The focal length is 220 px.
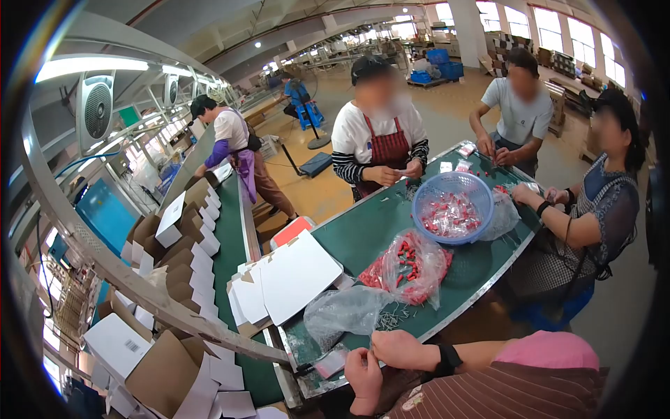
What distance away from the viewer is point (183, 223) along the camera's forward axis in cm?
97.1

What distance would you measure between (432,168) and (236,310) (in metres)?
1.034

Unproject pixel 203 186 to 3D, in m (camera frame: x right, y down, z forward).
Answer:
(-0.891, -0.199, 1.234)

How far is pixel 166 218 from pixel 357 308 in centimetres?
103.7

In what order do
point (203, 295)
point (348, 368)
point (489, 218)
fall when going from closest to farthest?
point (348, 368), point (489, 218), point (203, 295)

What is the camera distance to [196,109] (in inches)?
48.85

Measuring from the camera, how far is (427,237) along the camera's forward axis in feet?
2.054

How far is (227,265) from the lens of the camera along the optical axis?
967 mm

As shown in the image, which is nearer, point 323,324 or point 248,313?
point 323,324

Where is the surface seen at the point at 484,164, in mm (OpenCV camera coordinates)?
(707, -247, 823)

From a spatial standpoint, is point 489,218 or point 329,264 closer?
point 489,218

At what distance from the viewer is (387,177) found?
798mm

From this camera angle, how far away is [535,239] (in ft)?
1.837

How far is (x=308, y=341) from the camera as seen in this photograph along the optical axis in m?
0.581

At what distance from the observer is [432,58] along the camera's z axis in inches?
158.33

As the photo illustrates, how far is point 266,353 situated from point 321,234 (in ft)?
1.659

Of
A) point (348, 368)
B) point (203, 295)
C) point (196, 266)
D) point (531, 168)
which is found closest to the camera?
point (348, 368)

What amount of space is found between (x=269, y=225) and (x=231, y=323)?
5.487ft

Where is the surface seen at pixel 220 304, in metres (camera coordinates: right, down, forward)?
(-0.490, 0.376, 0.762)

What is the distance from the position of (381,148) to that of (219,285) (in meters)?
0.968

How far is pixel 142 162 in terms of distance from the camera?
1.555m

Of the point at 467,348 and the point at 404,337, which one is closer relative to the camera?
the point at 467,348

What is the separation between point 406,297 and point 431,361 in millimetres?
250
